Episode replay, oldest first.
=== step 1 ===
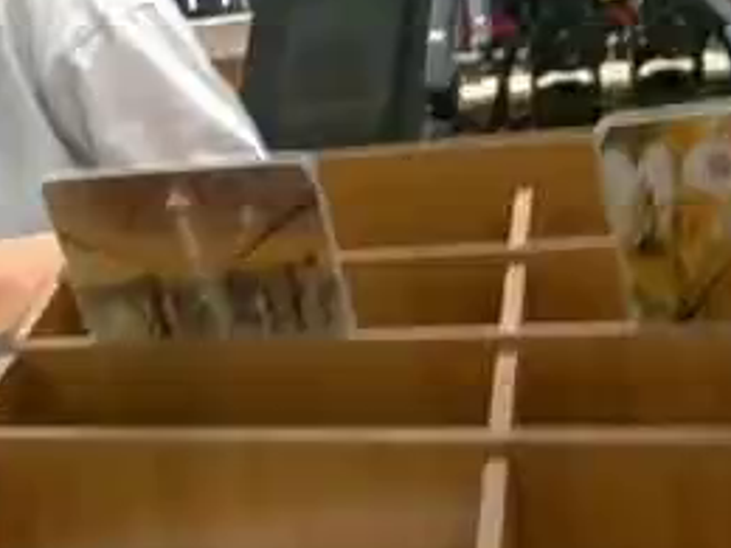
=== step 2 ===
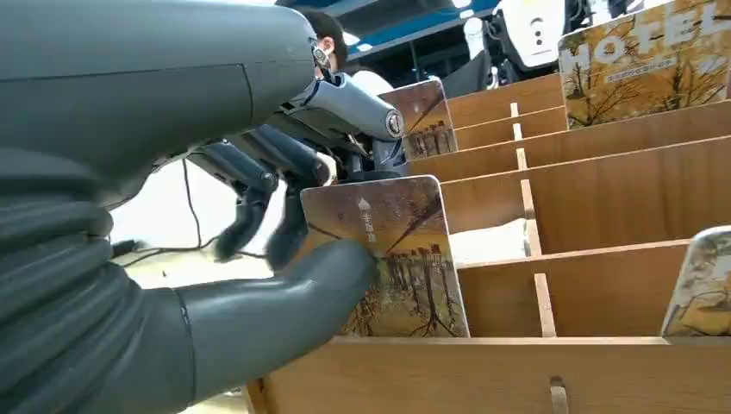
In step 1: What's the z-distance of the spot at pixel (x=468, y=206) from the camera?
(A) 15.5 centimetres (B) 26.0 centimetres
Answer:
B
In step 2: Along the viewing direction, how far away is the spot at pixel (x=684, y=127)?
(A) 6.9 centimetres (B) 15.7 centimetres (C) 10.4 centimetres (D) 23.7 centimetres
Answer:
B
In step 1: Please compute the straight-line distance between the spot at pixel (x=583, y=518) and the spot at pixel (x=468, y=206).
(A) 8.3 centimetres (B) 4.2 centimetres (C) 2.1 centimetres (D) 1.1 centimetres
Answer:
A
